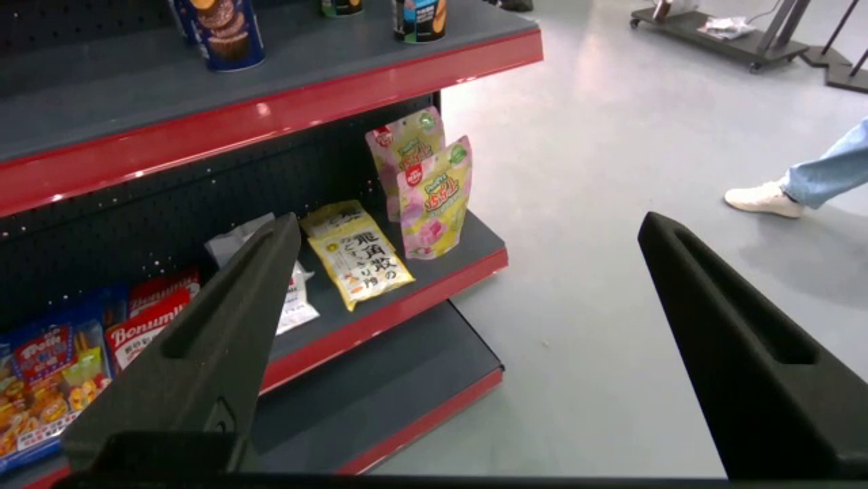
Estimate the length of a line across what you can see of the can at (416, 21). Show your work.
True size ≈ 5.7 cm
Edges: (395, 21), (445, 21)
Apparent size = 445 - 395 = 50 px
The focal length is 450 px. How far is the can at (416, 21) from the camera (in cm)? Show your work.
Depth = focal length · true size / apparent size = 450 · 5.7 / 50 = 51.3 cm
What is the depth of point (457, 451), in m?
1.096
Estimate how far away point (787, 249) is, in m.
1.516
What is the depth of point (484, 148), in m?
2.011
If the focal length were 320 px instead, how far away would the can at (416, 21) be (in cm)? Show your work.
Depth = focal length · true size / apparent size = 320 · 5.7 / 50 = 36.5 cm
